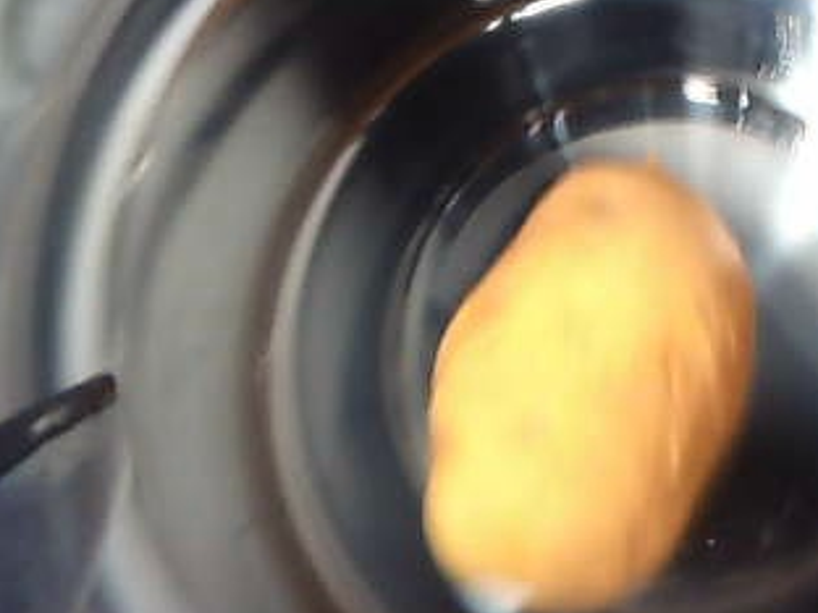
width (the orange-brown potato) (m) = 0.06
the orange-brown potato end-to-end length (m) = 0.09
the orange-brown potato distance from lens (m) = 0.22
